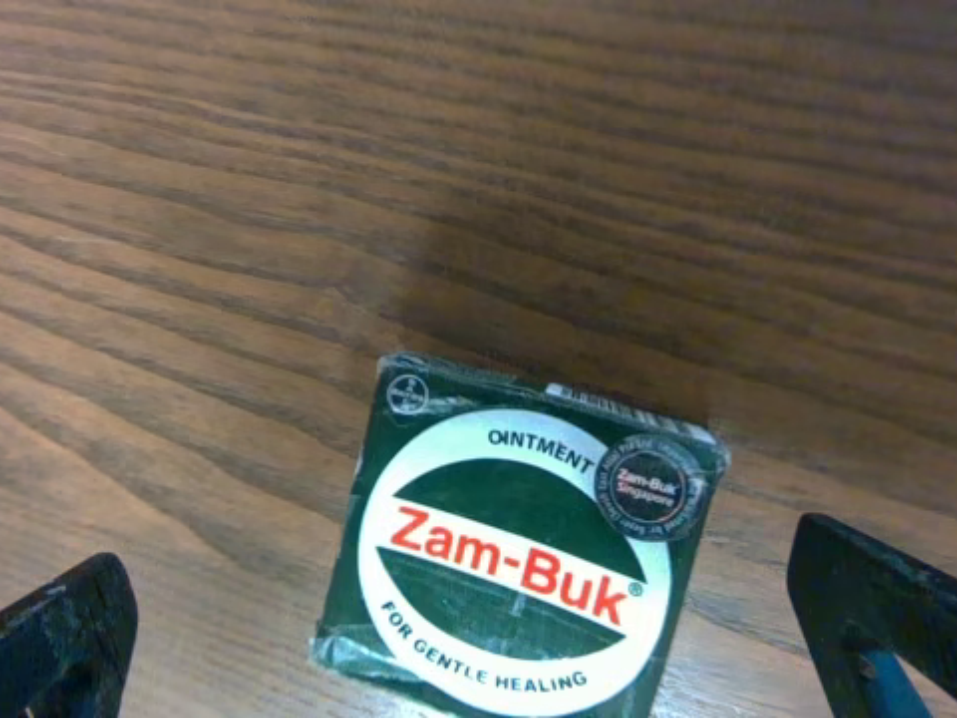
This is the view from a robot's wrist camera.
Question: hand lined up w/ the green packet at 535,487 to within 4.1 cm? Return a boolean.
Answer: true

